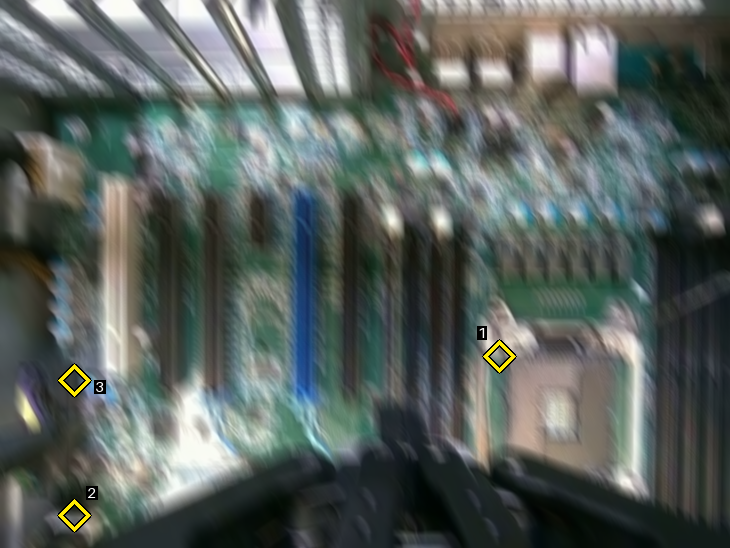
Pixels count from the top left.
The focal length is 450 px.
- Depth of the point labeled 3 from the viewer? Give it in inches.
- 8 inches.
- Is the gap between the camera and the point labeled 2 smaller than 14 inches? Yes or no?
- Yes.
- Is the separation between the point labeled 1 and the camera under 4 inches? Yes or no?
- No.
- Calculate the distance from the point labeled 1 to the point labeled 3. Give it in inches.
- 8 inches.
